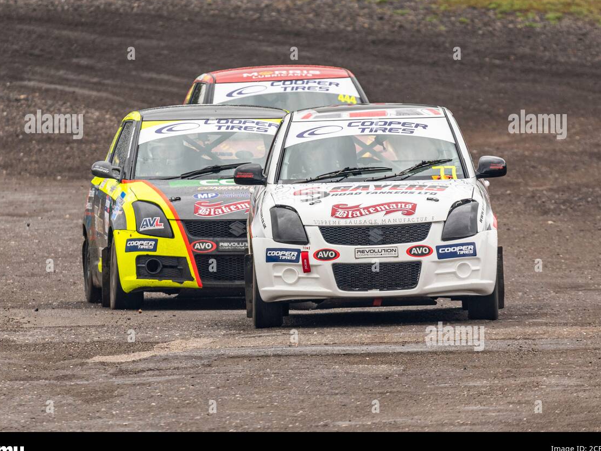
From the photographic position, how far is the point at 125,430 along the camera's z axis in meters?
6.96

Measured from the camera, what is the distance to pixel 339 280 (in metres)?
10.2

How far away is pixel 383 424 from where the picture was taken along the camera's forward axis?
7.01m

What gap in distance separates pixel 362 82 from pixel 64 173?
7.45m

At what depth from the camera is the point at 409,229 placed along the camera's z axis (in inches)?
404

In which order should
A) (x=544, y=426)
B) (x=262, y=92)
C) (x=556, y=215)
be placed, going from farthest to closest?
(x=556, y=215)
(x=262, y=92)
(x=544, y=426)

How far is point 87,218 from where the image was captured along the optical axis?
14.1 m

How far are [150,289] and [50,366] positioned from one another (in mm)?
3041

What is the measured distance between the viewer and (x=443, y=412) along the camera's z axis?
7.28m

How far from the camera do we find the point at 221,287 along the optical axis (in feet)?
39.2

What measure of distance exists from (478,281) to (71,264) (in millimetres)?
7800

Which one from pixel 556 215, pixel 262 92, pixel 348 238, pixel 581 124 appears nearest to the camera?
pixel 348 238

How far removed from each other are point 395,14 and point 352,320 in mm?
25081

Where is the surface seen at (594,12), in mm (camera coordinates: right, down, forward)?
(7695, -5582, 36324)

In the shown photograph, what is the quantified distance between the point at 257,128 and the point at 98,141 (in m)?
15.2

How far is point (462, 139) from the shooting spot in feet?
37.3

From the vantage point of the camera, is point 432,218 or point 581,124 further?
point 581,124

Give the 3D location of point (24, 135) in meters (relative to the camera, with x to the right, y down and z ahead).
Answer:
(-5.72, -1.86, 28.66)

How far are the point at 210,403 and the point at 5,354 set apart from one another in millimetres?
2593

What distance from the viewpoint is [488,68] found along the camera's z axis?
1282 inches
